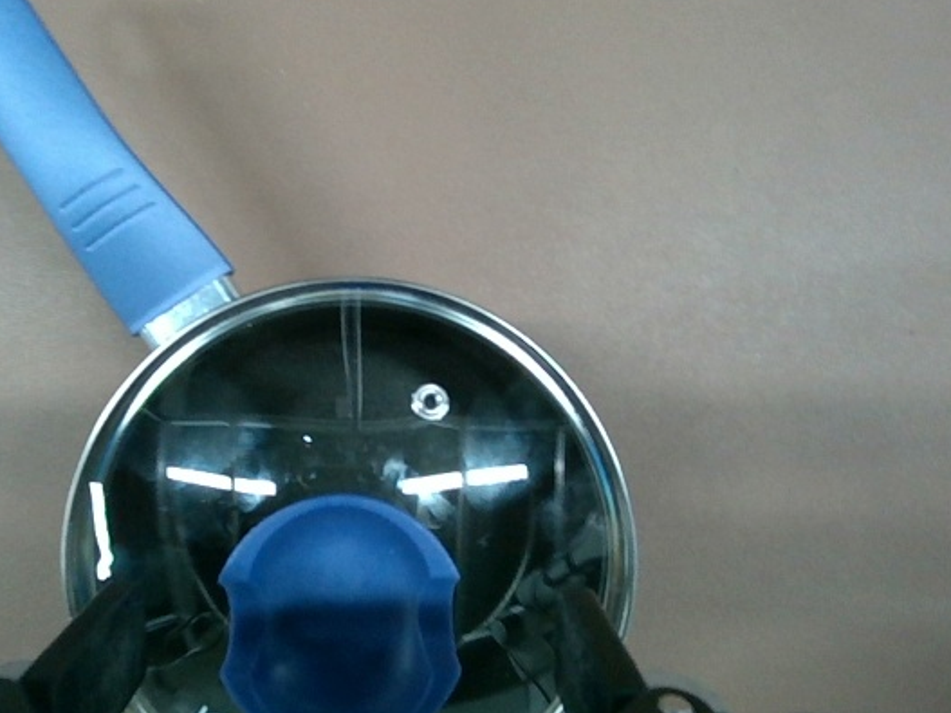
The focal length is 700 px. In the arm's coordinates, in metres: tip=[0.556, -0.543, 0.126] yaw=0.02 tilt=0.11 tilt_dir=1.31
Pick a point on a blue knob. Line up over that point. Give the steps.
Blue knob: pixel (336, 627)
Going straight down, the gripper lands at: (351, 627)
Gap right in the picture ≈ -0.004 m
Gap up in the picture ≈ 0.000 m
Picture right, in the arm's axes = (cos(yaw), sin(yaw)) = (cos(0.02), sin(0.02)) = (1.000, 0.020)
Picture up, in the arm's axes = (-sin(yaw), cos(yaw)) = (-0.020, 1.000)
Move = gap right × picture right + gap up × picture up = -0.004 × (1.000, 0.020) + 0.000 × (-0.020, 1.000) = (-0.004, 0.000) m
Goal = tip + move = (0.556, -0.543) + (-0.004, 0.000) = (0.552, -0.543) m
Distance to move = √((-0.004)² + 0.000²) = 0.004 m
Lined up already (within 0.02 m)? 0.004 < 0.02, so yes
